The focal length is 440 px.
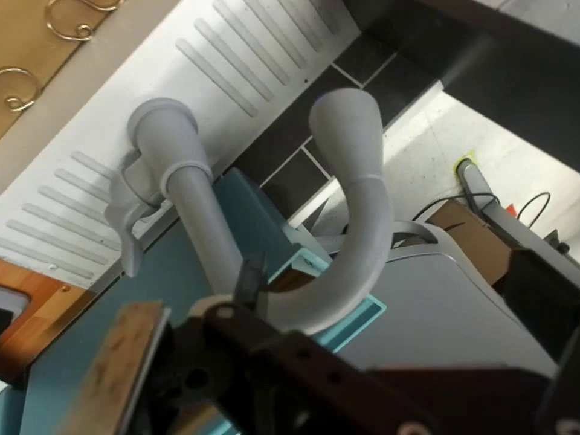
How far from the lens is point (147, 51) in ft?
1.042

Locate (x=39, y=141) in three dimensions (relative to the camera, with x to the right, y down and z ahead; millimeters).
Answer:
(-188, -58, 347)

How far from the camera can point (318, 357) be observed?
9.0 centimetres

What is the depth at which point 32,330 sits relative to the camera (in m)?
0.433

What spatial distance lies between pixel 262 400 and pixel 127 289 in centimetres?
30.6

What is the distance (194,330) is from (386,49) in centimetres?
30.7

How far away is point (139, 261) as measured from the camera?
34.5 cm

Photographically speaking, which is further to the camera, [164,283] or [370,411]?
[164,283]

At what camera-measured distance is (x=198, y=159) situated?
309mm

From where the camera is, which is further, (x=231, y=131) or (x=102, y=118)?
(x=231, y=131)

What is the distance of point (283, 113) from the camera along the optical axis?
1.278 feet

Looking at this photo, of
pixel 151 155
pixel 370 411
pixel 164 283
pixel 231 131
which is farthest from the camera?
pixel 231 131

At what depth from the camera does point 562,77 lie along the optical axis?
0.184 meters

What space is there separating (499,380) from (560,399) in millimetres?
17

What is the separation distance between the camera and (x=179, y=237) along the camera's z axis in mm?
360

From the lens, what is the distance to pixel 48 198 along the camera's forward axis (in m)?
0.360

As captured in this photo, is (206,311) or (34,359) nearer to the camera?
(206,311)

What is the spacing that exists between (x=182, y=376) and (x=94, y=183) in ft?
0.960

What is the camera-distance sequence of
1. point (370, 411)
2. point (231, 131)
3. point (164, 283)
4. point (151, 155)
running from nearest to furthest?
point (370, 411)
point (151, 155)
point (164, 283)
point (231, 131)

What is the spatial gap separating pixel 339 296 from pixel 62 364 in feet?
1.010

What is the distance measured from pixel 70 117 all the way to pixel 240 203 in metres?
0.136

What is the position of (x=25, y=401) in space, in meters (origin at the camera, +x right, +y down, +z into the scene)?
(-0.228, 0.160, 0.399)

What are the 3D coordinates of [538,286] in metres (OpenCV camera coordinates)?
(0.079, 0.022, 0.136)
